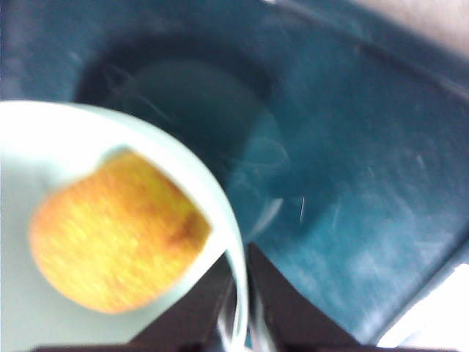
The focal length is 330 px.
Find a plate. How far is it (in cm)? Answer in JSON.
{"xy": [44, 150], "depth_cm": 12.9}
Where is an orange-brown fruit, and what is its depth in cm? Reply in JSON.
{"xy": [117, 231], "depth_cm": 10.9}
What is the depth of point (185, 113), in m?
0.137
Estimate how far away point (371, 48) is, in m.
0.113
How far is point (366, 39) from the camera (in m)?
0.112
